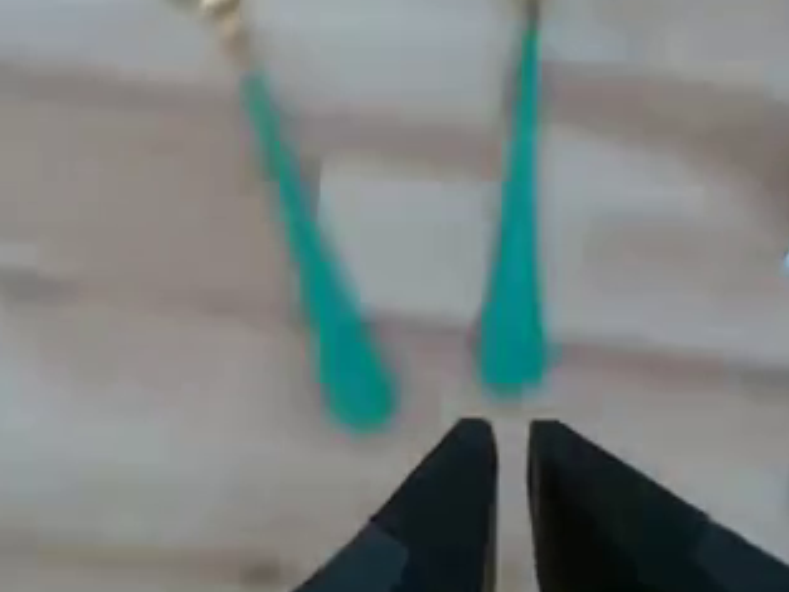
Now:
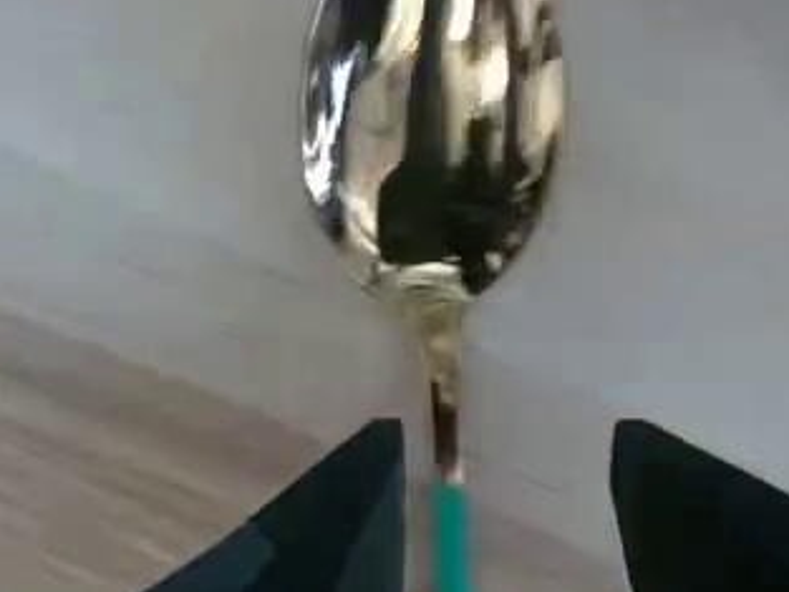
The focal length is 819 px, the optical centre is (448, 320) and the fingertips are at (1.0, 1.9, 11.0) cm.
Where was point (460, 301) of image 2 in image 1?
[236, 0]
